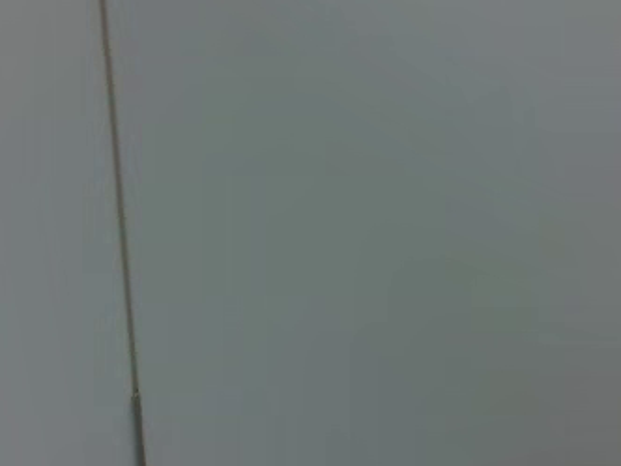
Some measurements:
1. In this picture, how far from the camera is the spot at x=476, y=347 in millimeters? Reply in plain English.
The depth of the spot at x=476, y=347 is 373 mm.
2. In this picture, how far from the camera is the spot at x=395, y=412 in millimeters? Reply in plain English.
The depth of the spot at x=395, y=412 is 388 mm.
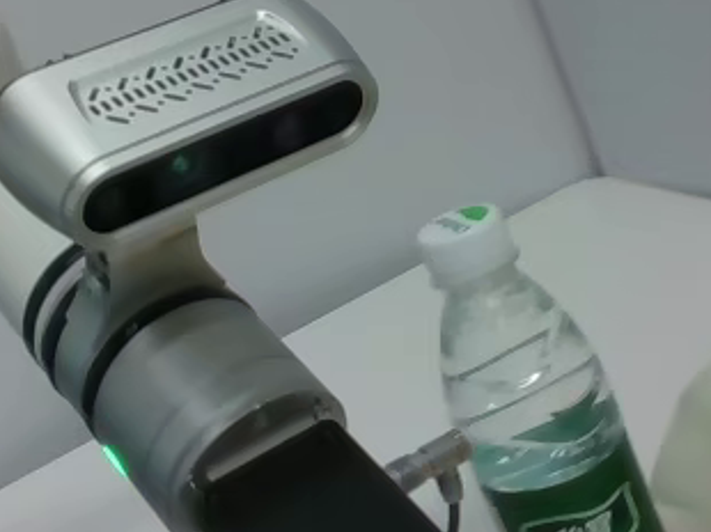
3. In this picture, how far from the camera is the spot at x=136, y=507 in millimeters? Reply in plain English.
The depth of the spot at x=136, y=507 is 794 mm.
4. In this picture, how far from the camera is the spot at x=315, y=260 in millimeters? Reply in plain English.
The depth of the spot at x=315, y=260 is 957 mm.
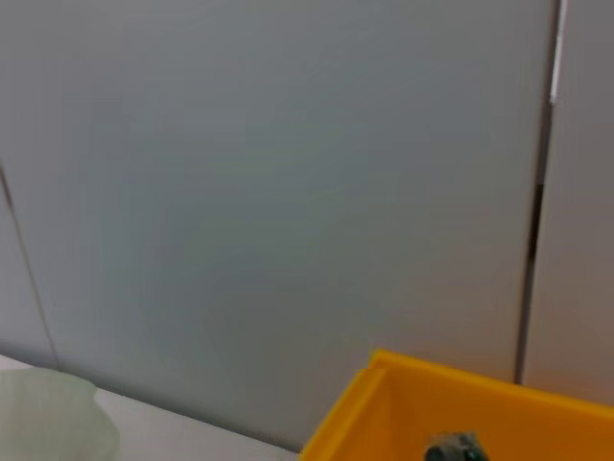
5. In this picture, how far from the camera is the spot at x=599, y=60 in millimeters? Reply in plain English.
The depth of the spot at x=599, y=60 is 259 mm.
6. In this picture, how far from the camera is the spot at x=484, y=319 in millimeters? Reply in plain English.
The depth of the spot at x=484, y=319 is 330 mm.
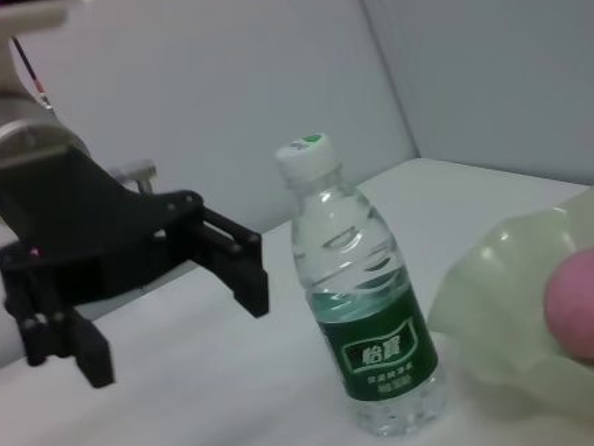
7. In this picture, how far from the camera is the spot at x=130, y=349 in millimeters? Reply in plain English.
The depth of the spot at x=130, y=349 is 751 mm.
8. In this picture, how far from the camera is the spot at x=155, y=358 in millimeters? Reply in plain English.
The depth of the spot at x=155, y=358 is 712 mm.
